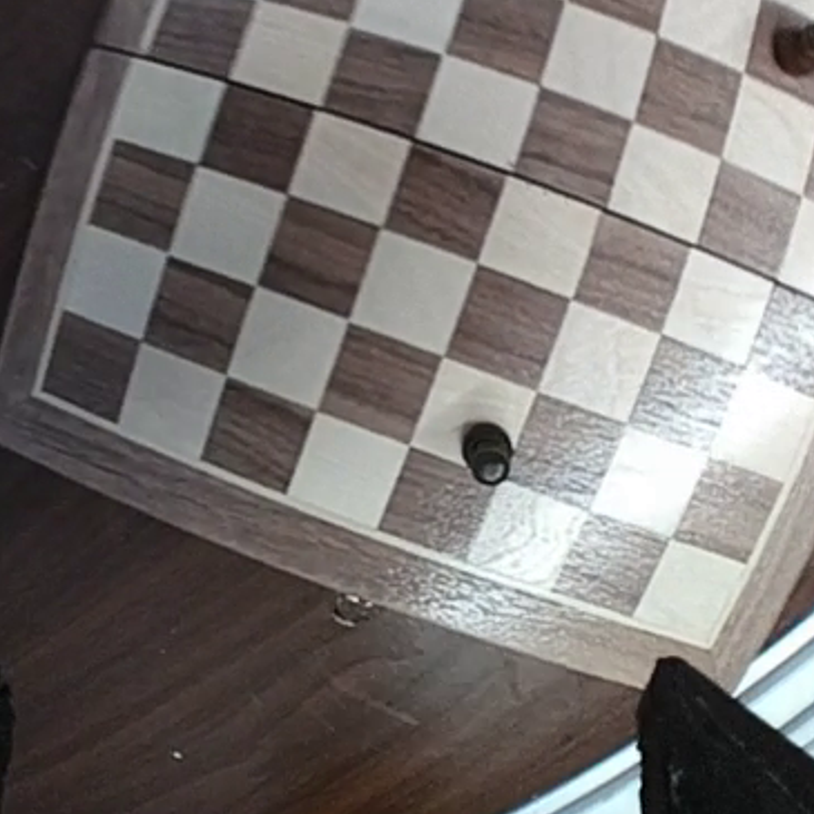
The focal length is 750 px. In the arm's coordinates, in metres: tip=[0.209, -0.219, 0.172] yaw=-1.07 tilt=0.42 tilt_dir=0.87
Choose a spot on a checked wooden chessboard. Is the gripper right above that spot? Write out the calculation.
Checked wooden chessboard: pixel (440, 148)
Going straight down, the gripper lands at: (398, 474)
Offset right in the image ≈ 0.013 m
Offset up in the image ≈ 0.099 m
Image right, in the arm's axes = (cos(yaw), sin(yaw)) = (cos(-1.07), sin(-1.07)) = (0.480, -0.877)
Image up, in the arm's axes = (-sin(yaw), cos(yaw)) = (0.877, 0.480)
Move = offset right * image right + offset up * image up = 0.013 * (0.480, -0.877) + 0.099 * (0.877, 0.480) = (0.093, 0.036) m
Target = tip + move = (0.209, -0.219) + (0.093, 0.036) = (0.302, -0.183) m
Length of the move = sqrt(0.093^2 + 0.036^2) = 0.100 m
Lined up (within 0.02 m)? 0.100 >= 0.02, so no
